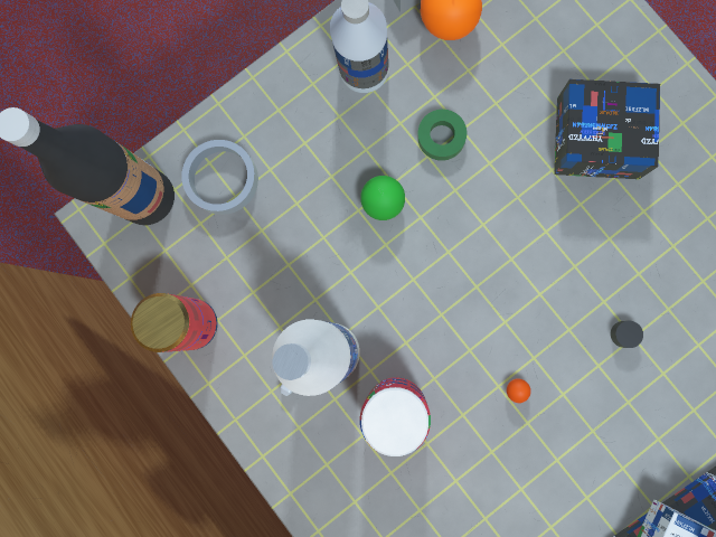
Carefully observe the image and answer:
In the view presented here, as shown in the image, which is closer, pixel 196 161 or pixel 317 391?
pixel 317 391

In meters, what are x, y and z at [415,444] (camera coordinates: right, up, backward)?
(0.061, -0.185, -0.692)

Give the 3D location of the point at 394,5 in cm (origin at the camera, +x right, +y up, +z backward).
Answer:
(4.9, 35.6, -89.0)

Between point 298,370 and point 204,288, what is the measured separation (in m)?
0.358

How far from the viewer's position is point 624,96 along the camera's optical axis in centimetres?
78.9

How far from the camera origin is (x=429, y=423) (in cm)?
71.1

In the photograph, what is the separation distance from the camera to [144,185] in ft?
2.574

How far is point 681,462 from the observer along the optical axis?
2.640 ft

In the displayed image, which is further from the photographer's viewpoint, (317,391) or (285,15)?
(285,15)

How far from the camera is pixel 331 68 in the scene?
88.7cm

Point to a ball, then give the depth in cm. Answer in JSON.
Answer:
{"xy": [383, 198], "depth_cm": 80.7}

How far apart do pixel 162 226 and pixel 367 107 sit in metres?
0.312

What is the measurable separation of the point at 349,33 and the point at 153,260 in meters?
0.385

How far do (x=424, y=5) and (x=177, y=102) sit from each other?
961mm

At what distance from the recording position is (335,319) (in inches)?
33.55

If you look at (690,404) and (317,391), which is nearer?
(317,391)

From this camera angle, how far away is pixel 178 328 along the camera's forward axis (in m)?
0.741

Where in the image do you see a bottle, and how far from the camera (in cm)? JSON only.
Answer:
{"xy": [91, 167], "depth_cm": 67.7}

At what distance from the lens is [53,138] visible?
0.625 meters
